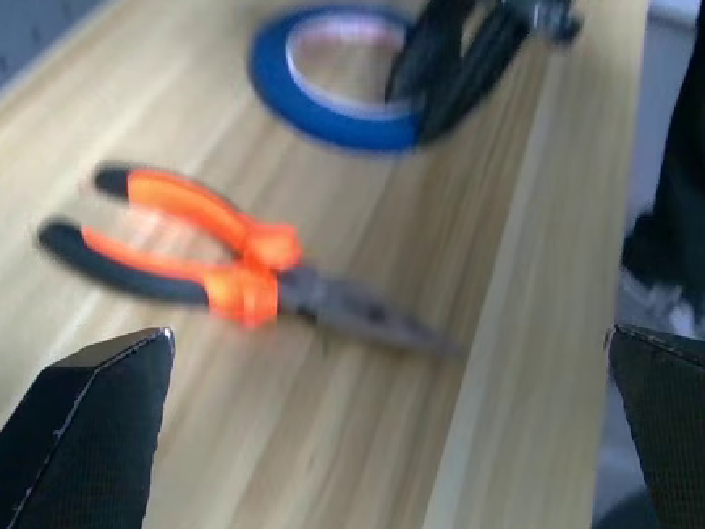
<question>Give the 3D distance separating the spot at pixel 308,413 and the spot at pixel 296,236. A rough figure will do. Answer in a sentence.</question>
<answer>Taking depth into account, the spot at pixel 308,413 and the spot at pixel 296,236 are 76 millimeters apart.</answer>
<question>camera distance: the spot at pixel 461,513 less than the spot at pixel 296,236?</question>
<answer>Yes.</answer>
<question>Okay, the spot at pixel 308,413 versus the spot at pixel 495,207: which one's closer to the camera? Answer in a sentence.</question>
<answer>Comparing the spot at pixel 308,413 and the spot at pixel 495,207, the smaller distance from the camera belongs to the spot at pixel 308,413.</answer>
<question>Which one is farther, camera-wise: the spot at pixel 65,254 or the spot at pixel 350,225? Answer in a sentence.</question>
<answer>Of the spot at pixel 65,254 and the spot at pixel 350,225, the one sitting further away is the spot at pixel 350,225.</answer>
<question>Taking 500 millimeters as the threshold, is the spot at pixel 356,2 beyond it from the camera?</question>
<answer>No.</answer>
